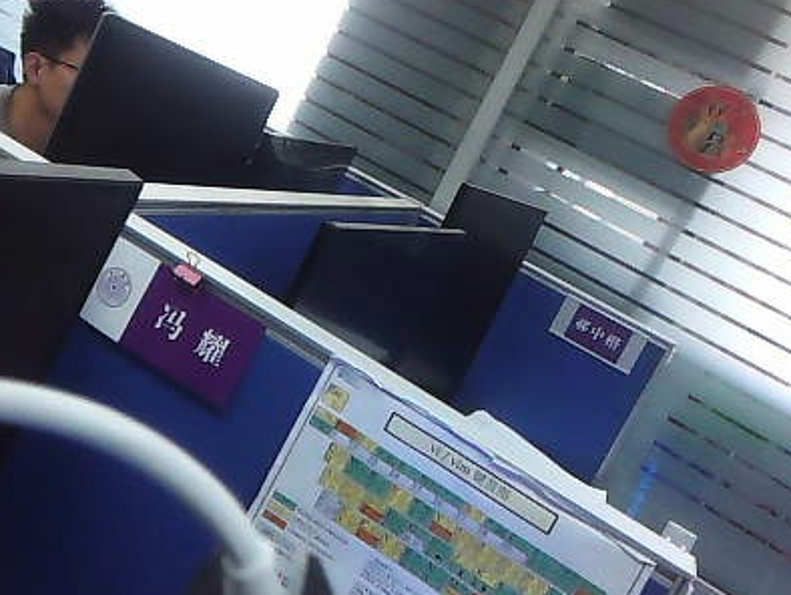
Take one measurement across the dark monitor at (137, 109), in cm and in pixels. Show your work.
Physical size ≈ 27.3 cm
Opposite edges: (77, 84), (249, 157)
Size in pixels = sqrt((249 - 77)^2 + (157 - 84)^2) = 187 px
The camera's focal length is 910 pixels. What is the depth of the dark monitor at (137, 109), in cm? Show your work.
Depth = focal length * physical size / size in pixels = 910 * 27.3 / 187 = 132.9 cm
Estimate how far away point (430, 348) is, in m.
1.724
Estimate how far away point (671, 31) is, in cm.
183.0
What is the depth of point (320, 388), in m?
0.764
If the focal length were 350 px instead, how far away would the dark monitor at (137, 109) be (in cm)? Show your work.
Depth = focal length * physical size / size in pixels = 350 * 27.3 / 187 = 51.1 cm
